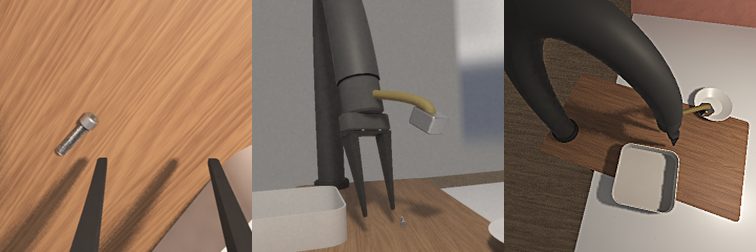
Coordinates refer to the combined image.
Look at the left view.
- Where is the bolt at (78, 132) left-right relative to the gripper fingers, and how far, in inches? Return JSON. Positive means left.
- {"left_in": 1.7}
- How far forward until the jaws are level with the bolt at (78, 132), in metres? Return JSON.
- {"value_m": 0.019}
